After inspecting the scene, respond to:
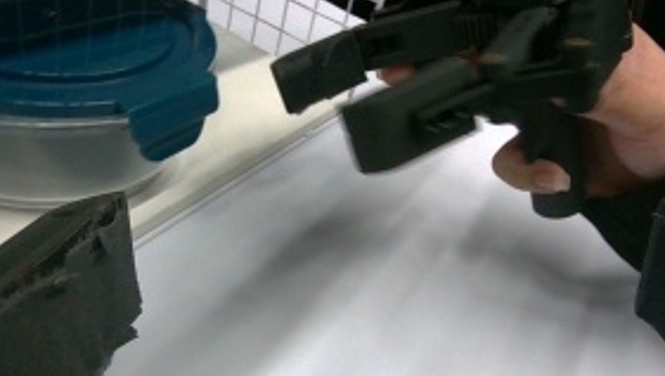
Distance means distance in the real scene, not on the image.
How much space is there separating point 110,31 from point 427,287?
207 mm

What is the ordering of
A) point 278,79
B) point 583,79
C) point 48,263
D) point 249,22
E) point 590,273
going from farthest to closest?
1. point 249,22
2. point 590,273
3. point 278,79
4. point 583,79
5. point 48,263

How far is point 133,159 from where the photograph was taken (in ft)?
0.78

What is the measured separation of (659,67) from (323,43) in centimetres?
13.1

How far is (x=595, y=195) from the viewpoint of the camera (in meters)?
0.25

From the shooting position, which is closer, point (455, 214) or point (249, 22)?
point (455, 214)

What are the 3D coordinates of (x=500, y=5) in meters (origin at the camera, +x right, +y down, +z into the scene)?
(0.064, -0.069, 0.196)

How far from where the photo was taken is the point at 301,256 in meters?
0.28

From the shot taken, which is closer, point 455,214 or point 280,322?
point 280,322

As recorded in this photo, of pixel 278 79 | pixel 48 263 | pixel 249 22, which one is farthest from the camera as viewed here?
pixel 249 22

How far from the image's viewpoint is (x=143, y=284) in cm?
23.5

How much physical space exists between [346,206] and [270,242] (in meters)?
0.06

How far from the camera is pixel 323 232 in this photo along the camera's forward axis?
11.58 inches

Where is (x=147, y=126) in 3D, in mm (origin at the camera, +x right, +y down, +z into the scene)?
(-73, -24, 205)

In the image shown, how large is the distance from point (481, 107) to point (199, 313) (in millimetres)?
154

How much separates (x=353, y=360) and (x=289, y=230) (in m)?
0.09

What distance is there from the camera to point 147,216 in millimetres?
251

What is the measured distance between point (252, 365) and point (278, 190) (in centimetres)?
12.0

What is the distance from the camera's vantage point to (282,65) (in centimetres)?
21.5

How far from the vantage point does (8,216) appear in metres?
0.23

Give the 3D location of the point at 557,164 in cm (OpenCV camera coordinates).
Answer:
(10.2, -1.1, 23.1)

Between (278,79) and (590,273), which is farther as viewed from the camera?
(590,273)

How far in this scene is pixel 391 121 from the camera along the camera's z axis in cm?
14.3
